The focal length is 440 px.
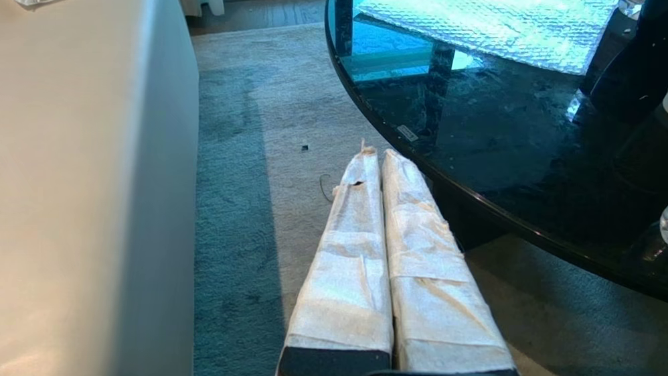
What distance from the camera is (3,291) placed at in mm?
341

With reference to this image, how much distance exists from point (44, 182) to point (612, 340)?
0.87 meters

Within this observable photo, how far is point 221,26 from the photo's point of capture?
143.0cm

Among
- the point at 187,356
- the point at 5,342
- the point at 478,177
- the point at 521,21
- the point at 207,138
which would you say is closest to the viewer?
the point at 5,342

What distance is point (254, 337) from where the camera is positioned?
75.4 centimetres

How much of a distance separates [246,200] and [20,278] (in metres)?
0.61

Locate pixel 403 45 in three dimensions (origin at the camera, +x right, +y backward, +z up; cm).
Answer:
(8.8, -54.8, 18.0)

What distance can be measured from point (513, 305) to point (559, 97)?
1.464 feet

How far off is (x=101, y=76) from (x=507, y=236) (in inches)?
30.22

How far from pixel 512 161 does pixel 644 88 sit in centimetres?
21.5

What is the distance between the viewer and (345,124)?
1105mm

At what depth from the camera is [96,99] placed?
19.30 inches

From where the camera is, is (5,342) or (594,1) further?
(594,1)

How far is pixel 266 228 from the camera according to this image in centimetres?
90.2

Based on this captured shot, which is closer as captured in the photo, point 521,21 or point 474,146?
point 474,146

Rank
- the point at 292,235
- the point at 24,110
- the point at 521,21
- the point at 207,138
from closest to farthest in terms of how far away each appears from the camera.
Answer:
the point at 24,110
the point at 521,21
the point at 292,235
the point at 207,138

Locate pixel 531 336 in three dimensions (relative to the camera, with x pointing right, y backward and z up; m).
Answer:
(0.344, -0.746, -0.258)

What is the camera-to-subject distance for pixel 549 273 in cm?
82.4

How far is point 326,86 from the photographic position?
3.983 feet

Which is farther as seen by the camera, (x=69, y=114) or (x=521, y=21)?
(x=521, y=21)

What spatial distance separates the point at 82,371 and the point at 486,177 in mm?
368

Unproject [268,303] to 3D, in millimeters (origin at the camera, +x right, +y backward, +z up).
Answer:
(-121, -794, -212)

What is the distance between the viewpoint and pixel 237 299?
0.80 metres
